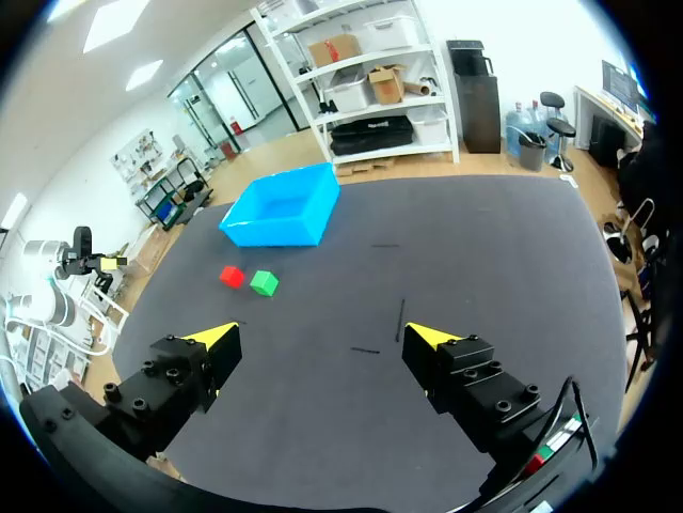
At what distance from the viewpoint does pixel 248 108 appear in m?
3.31

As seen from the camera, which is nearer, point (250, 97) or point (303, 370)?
point (303, 370)

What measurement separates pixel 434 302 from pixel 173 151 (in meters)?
5.08

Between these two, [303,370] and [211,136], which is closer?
[303,370]

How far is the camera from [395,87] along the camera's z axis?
1.20 meters

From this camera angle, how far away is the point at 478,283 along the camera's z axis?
24.5 cm

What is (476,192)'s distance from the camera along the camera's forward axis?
33.9cm

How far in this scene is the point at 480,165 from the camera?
1396 millimetres

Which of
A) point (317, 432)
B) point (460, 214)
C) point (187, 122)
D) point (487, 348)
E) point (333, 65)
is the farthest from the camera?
point (187, 122)

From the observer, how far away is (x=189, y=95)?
3096mm

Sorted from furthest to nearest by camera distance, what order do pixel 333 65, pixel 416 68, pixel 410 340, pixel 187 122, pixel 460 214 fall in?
pixel 187 122
pixel 416 68
pixel 333 65
pixel 460 214
pixel 410 340

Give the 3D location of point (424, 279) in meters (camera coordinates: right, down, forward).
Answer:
(0.127, 0.041, 0.284)

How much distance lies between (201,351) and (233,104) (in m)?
4.50

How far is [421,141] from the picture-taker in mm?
1548

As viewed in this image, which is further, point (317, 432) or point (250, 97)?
point (250, 97)

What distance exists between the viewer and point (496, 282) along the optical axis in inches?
9.18

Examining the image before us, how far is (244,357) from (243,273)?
0.592ft

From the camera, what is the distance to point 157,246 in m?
2.55

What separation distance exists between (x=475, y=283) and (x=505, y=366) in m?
0.12

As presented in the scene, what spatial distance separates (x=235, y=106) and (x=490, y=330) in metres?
4.53

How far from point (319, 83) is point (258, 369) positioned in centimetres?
224.6

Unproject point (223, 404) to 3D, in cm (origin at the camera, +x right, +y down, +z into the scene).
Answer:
(-16.0, 23.4, 25.4)

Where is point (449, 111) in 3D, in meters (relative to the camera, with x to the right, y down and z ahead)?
(0.872, -0.999, 1.248)
